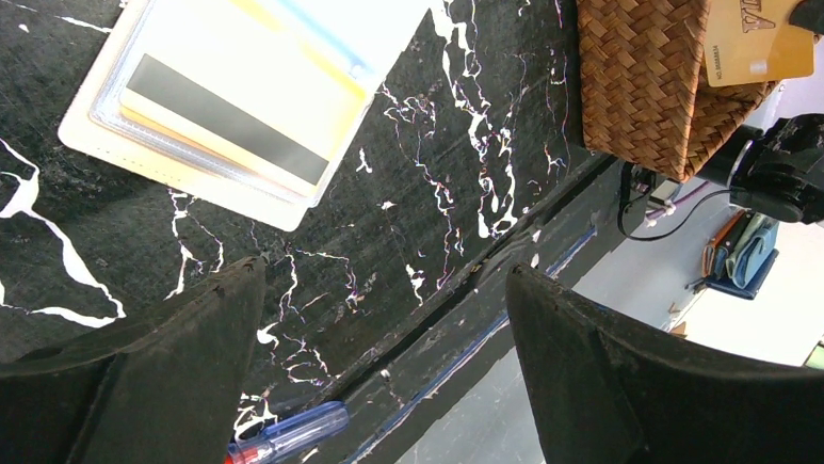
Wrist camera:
Would the fingertips undershoot the level of the woven basket at 660,118 were the gripper moved 7 cm forward along its axis? Answer: Yes
Which lateral side of the fingertips, as seen in the photo, is the gold credit card at 758,49 on? Answer: Right
Hey, the gripper's getting a bit close to the woven basket at 660,118 — which way should it scoot sideways to line up? Answer: Right
